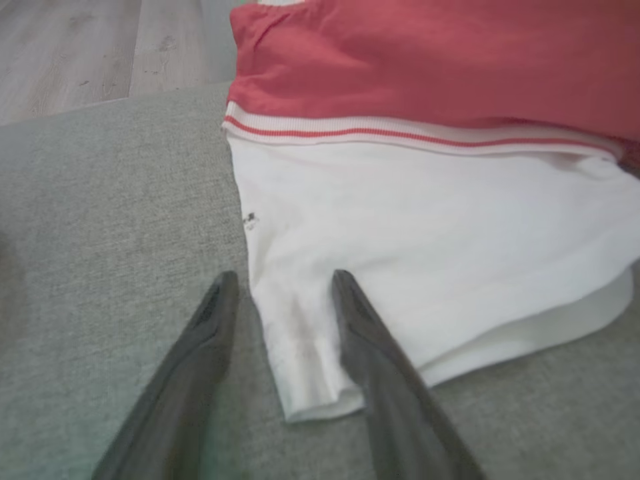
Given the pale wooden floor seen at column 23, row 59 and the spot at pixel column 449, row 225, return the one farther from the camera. The pale wooden floor seen at column 23, row 59
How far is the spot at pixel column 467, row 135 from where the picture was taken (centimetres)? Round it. 14 centimetres
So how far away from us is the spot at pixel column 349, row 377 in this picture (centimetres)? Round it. 8 centimetres
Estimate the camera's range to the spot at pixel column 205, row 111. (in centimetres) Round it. 17 centimetres
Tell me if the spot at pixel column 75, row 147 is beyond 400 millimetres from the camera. No
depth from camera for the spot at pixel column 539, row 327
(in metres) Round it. 0.09 metres
